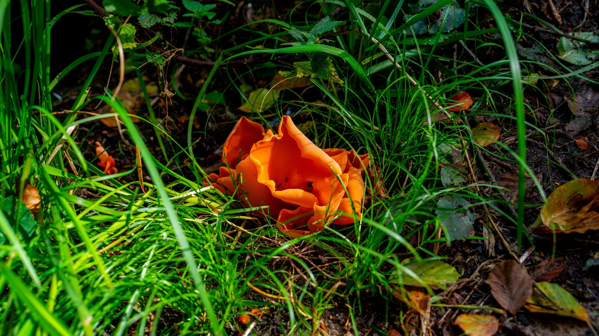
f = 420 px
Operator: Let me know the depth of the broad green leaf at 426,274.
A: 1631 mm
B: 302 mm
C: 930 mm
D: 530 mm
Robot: B
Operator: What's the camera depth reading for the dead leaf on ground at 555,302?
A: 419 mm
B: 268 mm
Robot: B
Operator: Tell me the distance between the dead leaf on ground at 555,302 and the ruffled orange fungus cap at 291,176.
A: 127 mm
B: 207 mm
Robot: B
